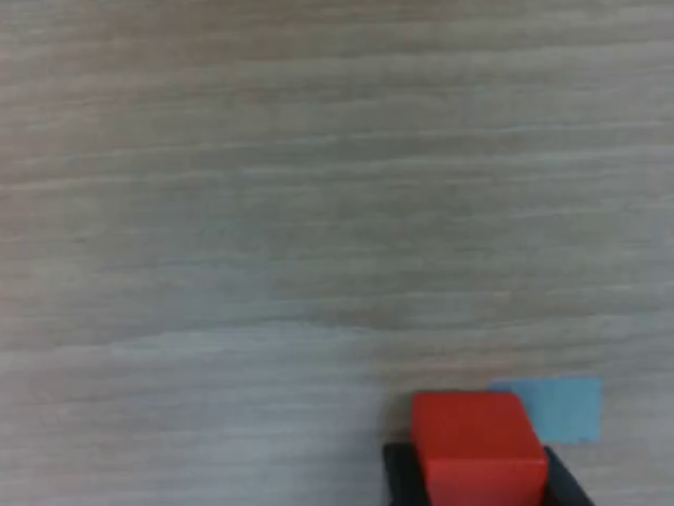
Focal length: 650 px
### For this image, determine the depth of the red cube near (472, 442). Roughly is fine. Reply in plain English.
In this image, the depth of the red cube near (472, 442) is roughly 14 cm.

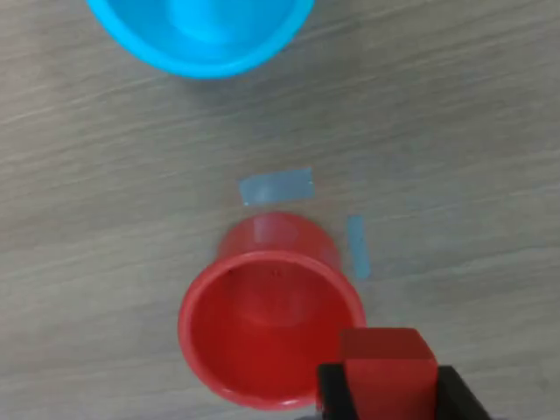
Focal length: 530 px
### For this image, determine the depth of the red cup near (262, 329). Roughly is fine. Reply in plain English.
In this image, the depth of the red cup near (262, 329) is roughly 34 cm.

